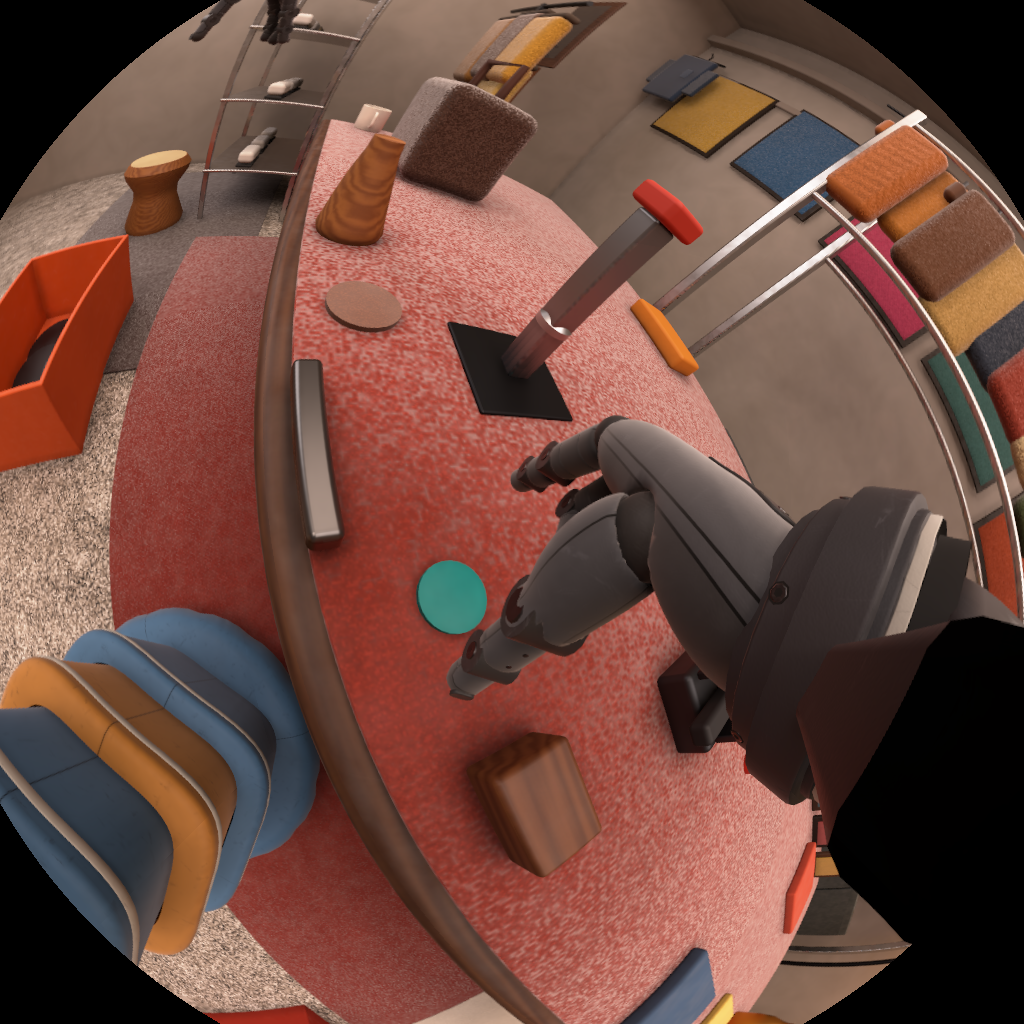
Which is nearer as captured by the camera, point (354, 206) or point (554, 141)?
point (354, 206)

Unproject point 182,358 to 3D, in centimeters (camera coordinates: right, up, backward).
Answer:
(-109.6, 51.1, -73.7)

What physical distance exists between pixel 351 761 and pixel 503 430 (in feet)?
0.957

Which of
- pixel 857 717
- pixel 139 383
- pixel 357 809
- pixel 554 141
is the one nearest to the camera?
pixel 857 717

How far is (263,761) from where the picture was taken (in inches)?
11.42

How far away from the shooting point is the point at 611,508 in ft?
0.288

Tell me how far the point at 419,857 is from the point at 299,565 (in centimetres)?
20.3

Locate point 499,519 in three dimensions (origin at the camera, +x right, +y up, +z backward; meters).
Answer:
(-0.010, -0.006, -0.282)

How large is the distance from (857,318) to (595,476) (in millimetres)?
2243

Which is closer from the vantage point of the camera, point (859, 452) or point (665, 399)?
point (665, 399)

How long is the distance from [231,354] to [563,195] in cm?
336.3

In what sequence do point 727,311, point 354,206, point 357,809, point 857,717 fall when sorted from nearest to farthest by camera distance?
1. point 857,717
2. point 357,809
3. point 354,206
4. point 727,311

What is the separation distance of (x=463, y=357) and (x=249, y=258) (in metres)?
1.658

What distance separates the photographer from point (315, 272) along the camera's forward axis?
0.271m

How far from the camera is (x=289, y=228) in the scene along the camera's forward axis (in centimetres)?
28.0

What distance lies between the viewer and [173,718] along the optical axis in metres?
0.228

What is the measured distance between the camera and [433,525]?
0.246 meters

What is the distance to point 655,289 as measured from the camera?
2087mm

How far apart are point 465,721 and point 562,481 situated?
16.1cm

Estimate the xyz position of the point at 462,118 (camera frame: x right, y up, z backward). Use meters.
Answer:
(-0.094, 0.747, -0.368)

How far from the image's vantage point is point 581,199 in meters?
2.344

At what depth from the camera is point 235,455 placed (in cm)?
78.5

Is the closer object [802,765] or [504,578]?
[802,765]
